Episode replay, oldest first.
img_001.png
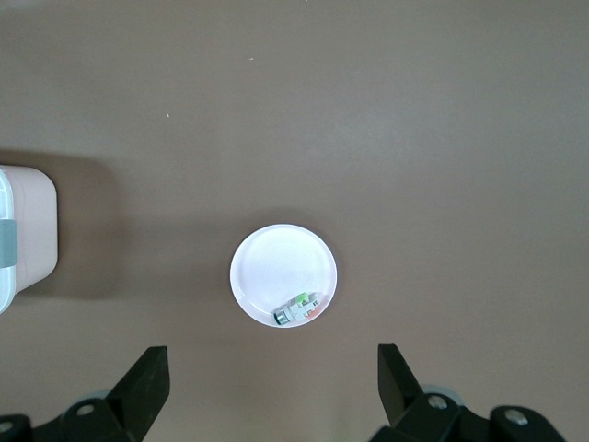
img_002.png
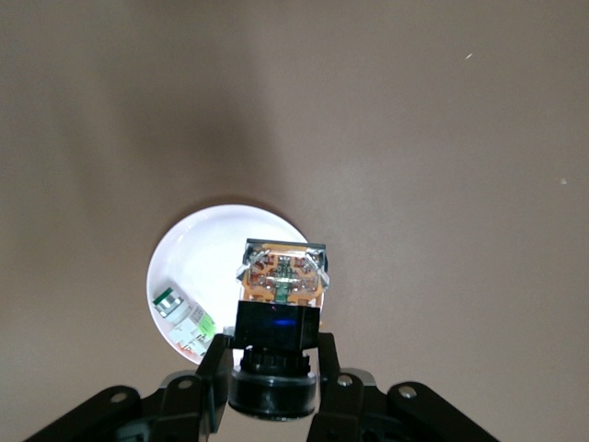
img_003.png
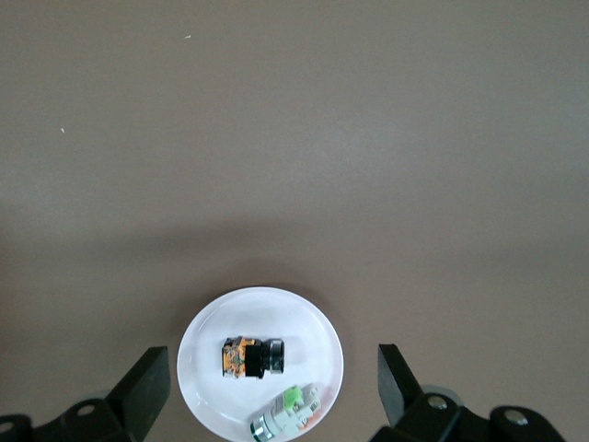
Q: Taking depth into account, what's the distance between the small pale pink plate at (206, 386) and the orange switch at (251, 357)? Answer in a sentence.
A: distance from the small pale pink plate at (206, 386) to the orange switch at (251, 357) is roughly 7.7 centimeters
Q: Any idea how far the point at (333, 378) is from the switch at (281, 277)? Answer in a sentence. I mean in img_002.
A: The real-world distance between the point at (333, 378) and the switch at (281, 277) is approximately 4.6 centimeters.
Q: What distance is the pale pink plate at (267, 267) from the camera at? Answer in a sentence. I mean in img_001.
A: The pale pink plate at (267, 267) lies at roughly 62.8 centimeters from the camera.
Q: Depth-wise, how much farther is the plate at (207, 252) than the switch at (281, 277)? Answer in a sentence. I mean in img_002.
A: Behind the switch at (281, 277), at a greater camera distance, sits the plate at (207, 252), by 23.1 centimeters.
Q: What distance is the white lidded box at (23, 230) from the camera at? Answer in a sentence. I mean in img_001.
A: In camera coordinates, the white lidded box at (23, 230) has a depth of 51.0 centimeters.
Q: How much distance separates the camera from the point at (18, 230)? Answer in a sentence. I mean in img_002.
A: From where the picture was taken, the point at (18, 230) is about 37.3 centimeters away.
